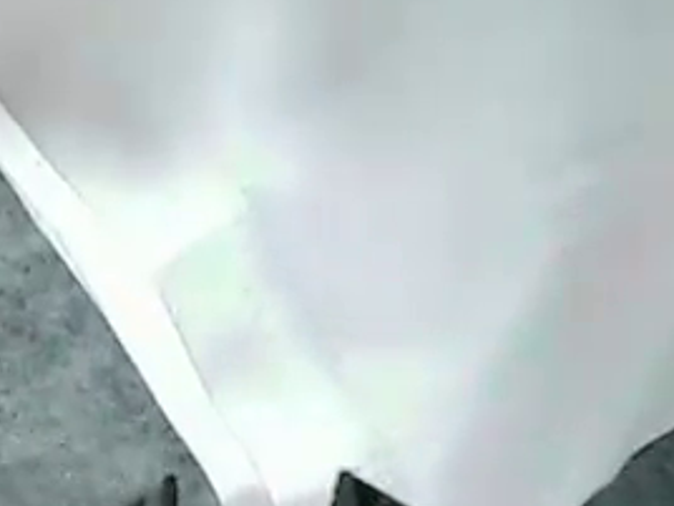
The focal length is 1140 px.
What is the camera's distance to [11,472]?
6.91 inches

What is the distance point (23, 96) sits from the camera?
5.55 inches

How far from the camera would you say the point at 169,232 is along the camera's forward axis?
6.22 inches

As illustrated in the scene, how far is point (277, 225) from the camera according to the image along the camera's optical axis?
161 millimetres

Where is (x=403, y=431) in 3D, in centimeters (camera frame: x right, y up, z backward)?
(1.0, -2.8, -17.9)

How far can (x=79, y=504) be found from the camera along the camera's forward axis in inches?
7.14

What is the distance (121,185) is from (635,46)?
0.071 m

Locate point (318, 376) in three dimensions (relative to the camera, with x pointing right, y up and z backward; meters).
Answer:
(-0.003, -0.019, -0.174)

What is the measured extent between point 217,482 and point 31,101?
67 millimetres

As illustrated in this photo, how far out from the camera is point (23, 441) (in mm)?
172

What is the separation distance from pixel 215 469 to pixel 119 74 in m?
0.065

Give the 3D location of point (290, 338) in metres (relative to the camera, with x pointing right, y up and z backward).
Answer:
(-0.007, -0.013, -0.171)

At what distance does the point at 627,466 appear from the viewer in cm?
19.6

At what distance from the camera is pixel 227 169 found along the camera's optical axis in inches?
6.09

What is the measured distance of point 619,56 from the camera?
0.520 feet
